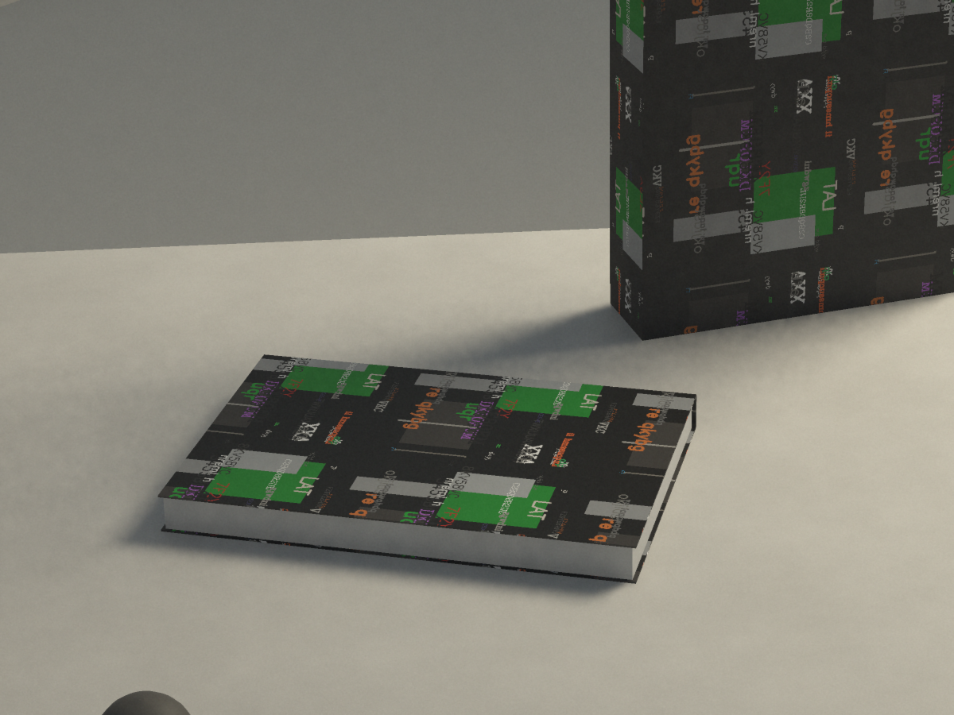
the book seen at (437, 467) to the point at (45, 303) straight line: 0.34 metres
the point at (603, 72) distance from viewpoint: 4.60 metres
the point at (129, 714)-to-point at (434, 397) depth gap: 0.30 metres
